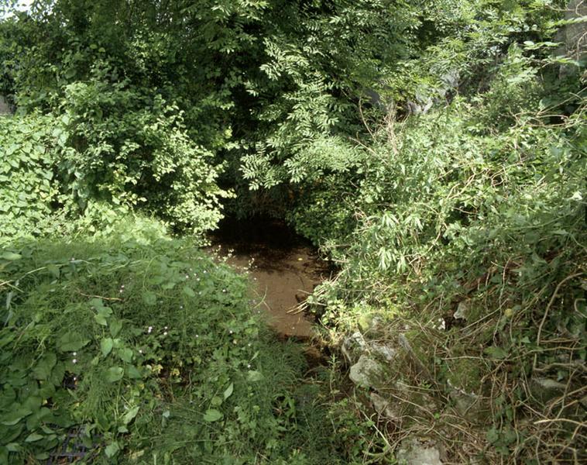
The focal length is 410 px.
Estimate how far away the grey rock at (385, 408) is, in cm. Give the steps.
Endpoints: (369, 399), (401, 415)
Real span ≈ 25.5 cm
Span in pixels = √((401 - 369)² + (415 - 399)²) = 36 px
Depth = focal length · real span / span in pixels = 410 · 25.5 / 36 = 290.4 cm
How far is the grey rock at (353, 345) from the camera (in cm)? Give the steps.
Endpoints: (342, 354), (365, 339)
Real span ≈ 24.0 cm
Span in pixels = √((365 - 342)² + (354 - 339)²) = 27 px
Depth = focal length · real span / span in pixels = 410 · 24.0 / 27 = 364.4 cm
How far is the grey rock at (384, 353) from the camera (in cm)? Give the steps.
Endpoints: (370, 344), (395, 357)
Real span ≈ 23.2 cm
Span in pixels = √((395 - 370)² + (357 - 344)²) = 28 px
Depth = focal length · real span / span in pixels = 410 · 23.2 / 28 = 339.7 cm
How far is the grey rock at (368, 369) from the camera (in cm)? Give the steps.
Endpoints: (349, 371), (383, 371)
Real span ≈ 26.4 cm
Span in pixels = 383 - 349 = 34 px
Depth = focal length · real span / span in pixels = 410 · 26.4 / 34 = 318.4 cm
